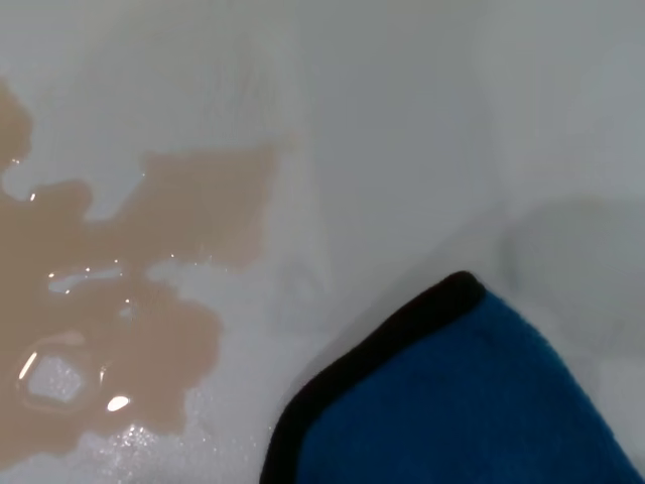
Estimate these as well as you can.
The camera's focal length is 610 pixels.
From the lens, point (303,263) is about 180mm away.
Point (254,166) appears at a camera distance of 182mm.
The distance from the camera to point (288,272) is 179mm.
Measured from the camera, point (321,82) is 185mm away.
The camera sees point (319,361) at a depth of 179mm.
